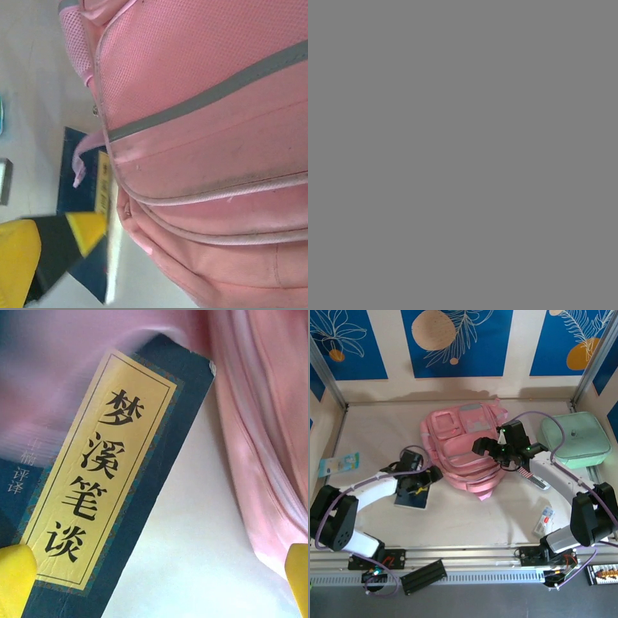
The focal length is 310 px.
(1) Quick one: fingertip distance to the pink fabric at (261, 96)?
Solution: 7.8 cm
